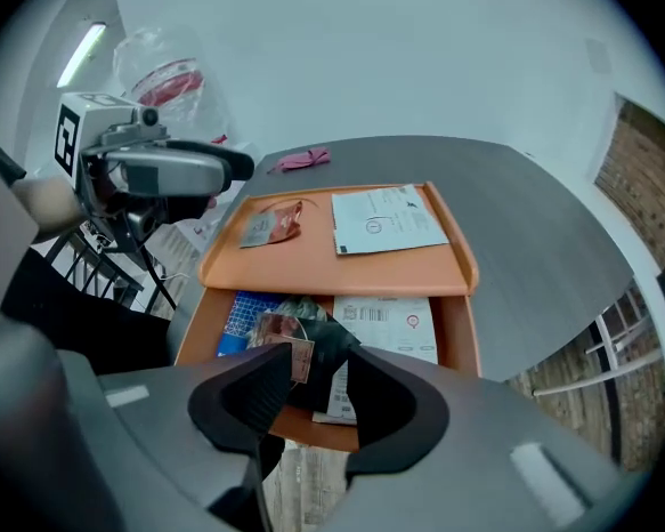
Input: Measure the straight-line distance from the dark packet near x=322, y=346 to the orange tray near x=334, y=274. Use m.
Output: 0.066
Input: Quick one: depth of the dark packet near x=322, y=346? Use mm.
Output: 144
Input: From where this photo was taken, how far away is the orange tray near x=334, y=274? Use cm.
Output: 13.0
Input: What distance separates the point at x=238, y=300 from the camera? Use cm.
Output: 18.2
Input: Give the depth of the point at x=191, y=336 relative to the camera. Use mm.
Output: 123
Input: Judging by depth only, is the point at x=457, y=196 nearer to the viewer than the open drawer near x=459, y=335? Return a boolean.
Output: false
